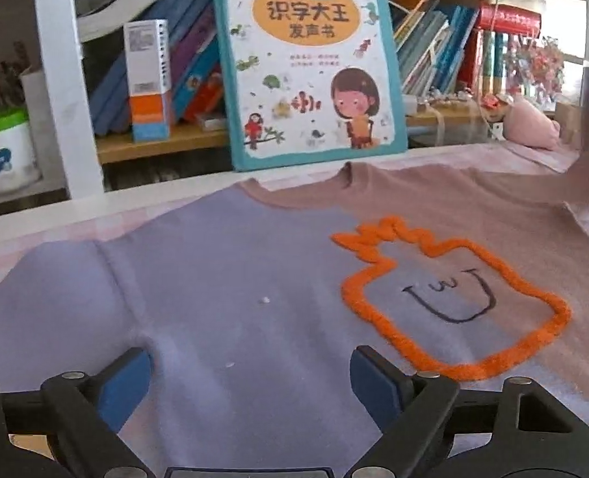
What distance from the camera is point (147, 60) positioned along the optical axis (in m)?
0.42

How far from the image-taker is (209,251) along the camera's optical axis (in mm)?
303

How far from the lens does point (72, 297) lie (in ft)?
0.80

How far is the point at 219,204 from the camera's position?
36.6 cm

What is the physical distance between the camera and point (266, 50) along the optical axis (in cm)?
46.2

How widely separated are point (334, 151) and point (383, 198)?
13.8 cm

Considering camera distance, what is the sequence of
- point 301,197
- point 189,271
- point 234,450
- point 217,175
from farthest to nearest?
point 217,175
point 301,197
point 189,271
point 234,450

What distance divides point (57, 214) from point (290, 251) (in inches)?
10.26

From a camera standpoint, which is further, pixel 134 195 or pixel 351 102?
pixel 351 102

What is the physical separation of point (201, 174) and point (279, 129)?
113 millimetres

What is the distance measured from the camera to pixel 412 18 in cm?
58.3

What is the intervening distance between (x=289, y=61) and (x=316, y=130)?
90 millimetres

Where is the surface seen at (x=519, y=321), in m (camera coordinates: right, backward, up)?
(0.145, -0.240, -0.051)

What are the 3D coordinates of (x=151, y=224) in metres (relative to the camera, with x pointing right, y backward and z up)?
(-0.117, -0.333, 0.012)

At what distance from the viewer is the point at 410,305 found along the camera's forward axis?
257 millimetres

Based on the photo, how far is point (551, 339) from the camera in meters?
0.22

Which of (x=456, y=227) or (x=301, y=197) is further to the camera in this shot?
(x=301, y=197)

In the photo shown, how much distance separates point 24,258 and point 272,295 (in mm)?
189

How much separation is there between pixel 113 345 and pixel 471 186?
0.37 m

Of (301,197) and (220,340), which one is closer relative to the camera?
(220,340)

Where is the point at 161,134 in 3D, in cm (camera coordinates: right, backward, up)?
(-15.1, -46.2, 12.2)

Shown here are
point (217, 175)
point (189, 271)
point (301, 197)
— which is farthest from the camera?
point (217, 175)

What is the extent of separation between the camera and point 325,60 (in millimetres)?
491
